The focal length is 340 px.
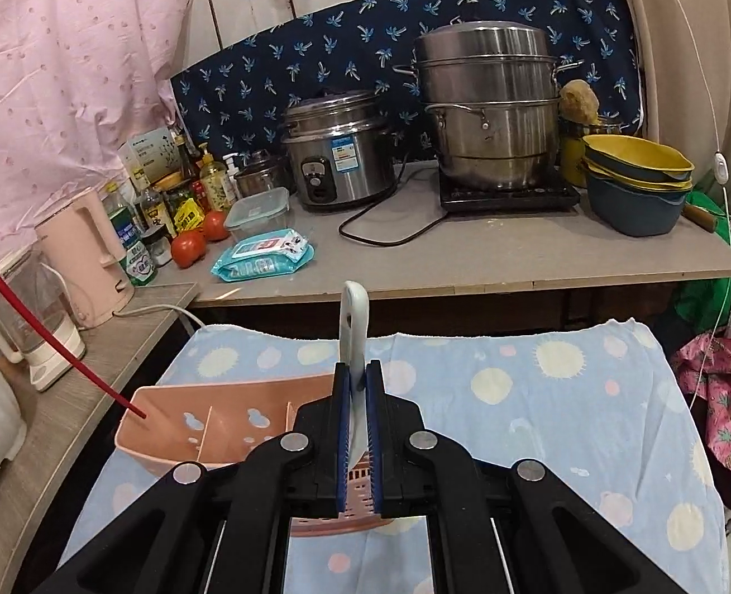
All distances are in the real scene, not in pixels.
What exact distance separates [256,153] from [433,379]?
0.852 metres

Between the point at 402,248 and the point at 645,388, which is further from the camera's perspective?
the point at 402,248

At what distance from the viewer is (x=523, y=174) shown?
574mm

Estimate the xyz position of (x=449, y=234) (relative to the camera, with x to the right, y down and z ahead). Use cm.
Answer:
(15.0, -11.0, 59.6)

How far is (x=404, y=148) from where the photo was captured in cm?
96.7

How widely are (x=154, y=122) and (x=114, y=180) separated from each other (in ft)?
0.897

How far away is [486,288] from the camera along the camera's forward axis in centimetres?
46.7

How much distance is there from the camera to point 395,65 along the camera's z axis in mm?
783

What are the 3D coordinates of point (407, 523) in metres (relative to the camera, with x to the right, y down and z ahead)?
(0.037, 0.194, 0.248)

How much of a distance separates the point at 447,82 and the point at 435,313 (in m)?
0.406

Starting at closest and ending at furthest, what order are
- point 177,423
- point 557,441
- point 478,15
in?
point 177,423 → point 557,441 → point 478,15

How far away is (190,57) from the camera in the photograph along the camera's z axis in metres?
0.903

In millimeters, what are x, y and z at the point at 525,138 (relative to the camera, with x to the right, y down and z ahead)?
(287, -280, 525)

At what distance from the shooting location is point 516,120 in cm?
50.3

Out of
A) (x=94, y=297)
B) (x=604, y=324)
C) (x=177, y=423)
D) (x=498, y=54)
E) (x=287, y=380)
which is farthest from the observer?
(x=94, y=297)

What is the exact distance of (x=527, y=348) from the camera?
0.381 metres

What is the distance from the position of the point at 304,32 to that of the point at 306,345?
2.822 ft

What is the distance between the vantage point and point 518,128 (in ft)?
1.680

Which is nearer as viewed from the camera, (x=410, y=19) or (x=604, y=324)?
(x=604, y=324)

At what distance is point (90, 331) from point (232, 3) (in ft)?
3.564

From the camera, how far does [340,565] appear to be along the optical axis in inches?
8.76

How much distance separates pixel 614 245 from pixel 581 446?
37.9 centimetres

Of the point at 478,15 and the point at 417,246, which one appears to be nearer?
the point at 417,246
